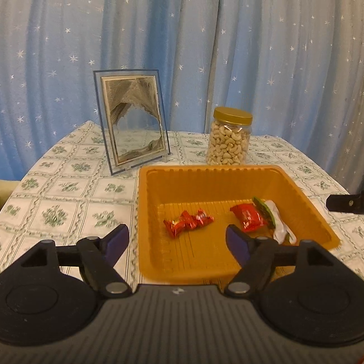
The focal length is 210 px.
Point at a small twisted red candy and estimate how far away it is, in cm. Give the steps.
Pixel: (187, 223)
Endpoints: (184, 210), (192, 230)
Apparent size = √((192 − 184)² + (230 − 210)²) = 22 px
True size ≈ 3.4 cm
Depth = focal length × true size / apparent size = 210 × 3.4 / 22 = 32.5 cm
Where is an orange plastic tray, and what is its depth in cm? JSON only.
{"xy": [211, 173], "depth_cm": 36.5}
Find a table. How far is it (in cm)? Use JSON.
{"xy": [52, 193], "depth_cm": 36.4}
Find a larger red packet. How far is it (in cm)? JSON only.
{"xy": [249, 220], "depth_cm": 30.9}
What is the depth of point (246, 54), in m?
0.664
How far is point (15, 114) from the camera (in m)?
0.620
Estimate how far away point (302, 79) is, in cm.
73.1
